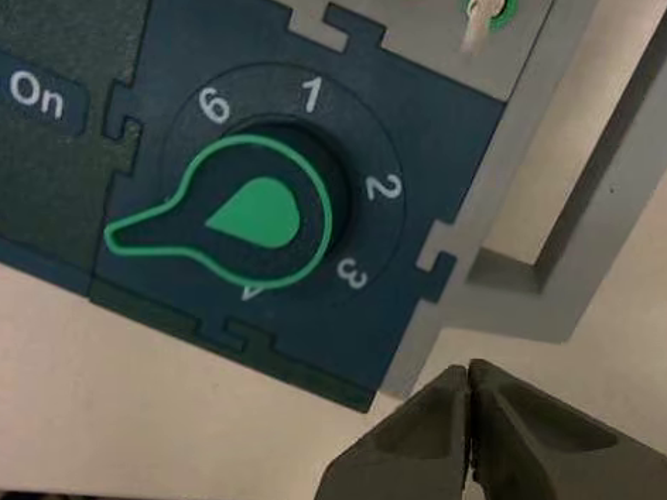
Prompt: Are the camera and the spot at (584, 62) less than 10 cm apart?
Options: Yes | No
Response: No

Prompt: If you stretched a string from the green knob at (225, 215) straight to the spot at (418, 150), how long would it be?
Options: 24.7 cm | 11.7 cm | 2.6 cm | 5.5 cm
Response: 5.5 cm

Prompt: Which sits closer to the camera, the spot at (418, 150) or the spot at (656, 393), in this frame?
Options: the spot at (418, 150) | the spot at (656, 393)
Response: the spot at (418, 150)

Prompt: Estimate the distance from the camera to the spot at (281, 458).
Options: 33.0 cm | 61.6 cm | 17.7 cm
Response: 33.0 cm

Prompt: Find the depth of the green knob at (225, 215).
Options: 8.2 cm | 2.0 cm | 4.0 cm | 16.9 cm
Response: 16.9 cm

